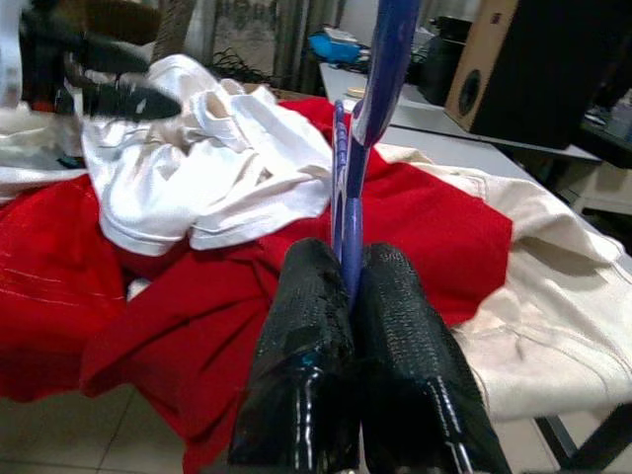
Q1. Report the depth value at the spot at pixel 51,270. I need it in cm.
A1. 27.7

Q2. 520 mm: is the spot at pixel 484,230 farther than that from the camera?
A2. No.

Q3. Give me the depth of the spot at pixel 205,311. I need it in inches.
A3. 10.5

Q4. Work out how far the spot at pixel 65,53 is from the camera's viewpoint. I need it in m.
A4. 0.272

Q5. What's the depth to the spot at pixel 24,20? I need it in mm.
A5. 248

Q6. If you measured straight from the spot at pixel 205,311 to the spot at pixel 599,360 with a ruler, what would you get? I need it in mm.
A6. 290

